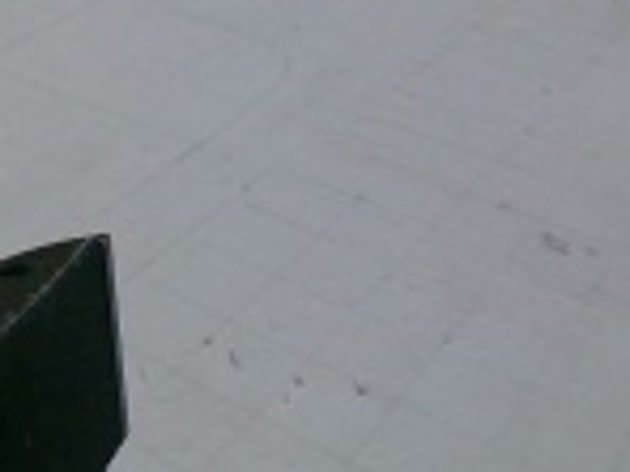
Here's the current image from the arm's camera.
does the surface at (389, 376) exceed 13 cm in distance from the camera yes
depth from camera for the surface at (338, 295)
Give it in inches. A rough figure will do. about 9 in
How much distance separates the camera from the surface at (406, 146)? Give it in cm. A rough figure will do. about 28 cm
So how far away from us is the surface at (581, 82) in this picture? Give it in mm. about 316 mm
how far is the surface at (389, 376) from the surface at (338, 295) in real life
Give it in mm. about 30 mm
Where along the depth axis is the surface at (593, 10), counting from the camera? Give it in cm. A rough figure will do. about 36 cm
